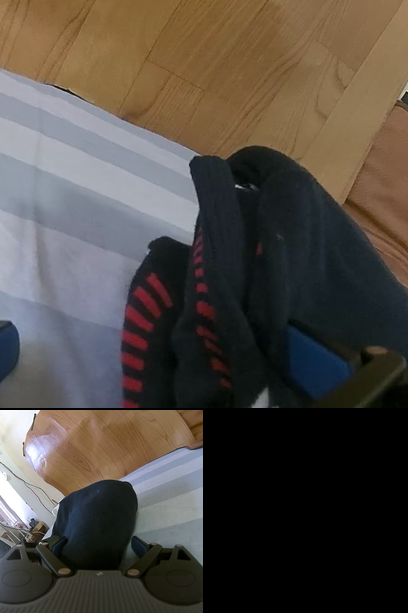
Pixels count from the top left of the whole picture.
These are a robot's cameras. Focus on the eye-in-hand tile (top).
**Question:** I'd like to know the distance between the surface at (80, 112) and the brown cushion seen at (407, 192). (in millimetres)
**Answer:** 553 mm.

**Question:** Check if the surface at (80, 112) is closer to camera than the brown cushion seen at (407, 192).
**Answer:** Yes.

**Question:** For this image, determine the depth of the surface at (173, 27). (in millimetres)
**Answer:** 448 mm.

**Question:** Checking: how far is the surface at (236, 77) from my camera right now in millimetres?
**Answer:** 502 mm.

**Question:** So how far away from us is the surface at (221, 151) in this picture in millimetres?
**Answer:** 548 mm.

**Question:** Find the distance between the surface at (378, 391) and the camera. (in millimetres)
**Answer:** 76 mm.

